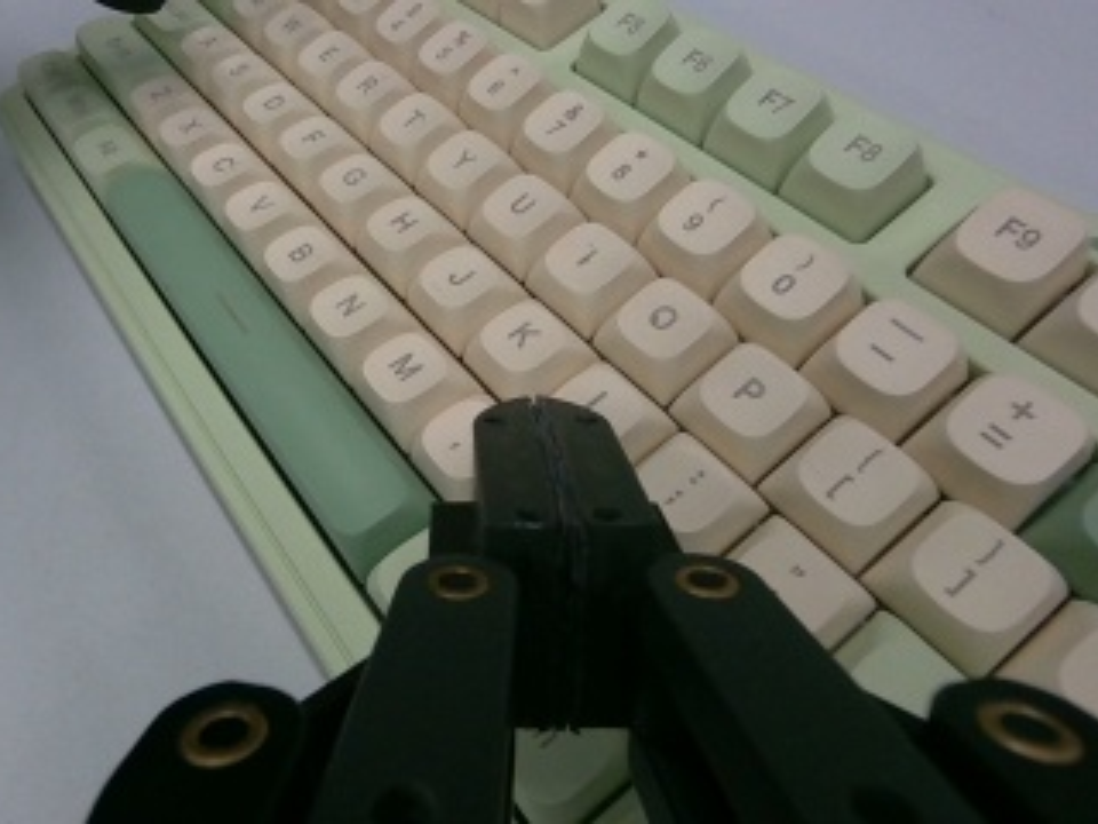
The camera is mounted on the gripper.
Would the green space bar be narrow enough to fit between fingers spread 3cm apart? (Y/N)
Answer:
Y.
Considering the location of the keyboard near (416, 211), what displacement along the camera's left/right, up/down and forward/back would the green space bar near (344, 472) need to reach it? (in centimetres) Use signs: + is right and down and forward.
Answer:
1.0, -5.0, 2.6
